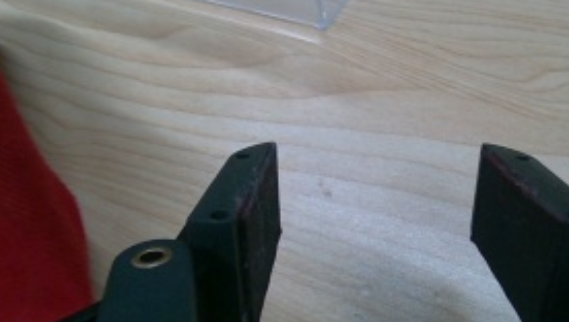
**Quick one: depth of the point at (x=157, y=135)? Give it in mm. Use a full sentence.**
By my estimate, the point at (x=157, y=135) is 177mm from the camera.

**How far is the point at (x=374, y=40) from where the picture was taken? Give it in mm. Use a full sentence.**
In camera coordinates, the point at (x=374, y=40) has a depth of 183mm.

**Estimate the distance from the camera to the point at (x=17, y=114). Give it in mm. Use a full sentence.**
From where the picture was taken, the point at (x=17, y=114) is about 192mm away.

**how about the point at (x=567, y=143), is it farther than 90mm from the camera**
Yes

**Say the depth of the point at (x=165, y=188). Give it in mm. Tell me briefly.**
From the lens, the point at (x=165, y=188) is about 163mm away.

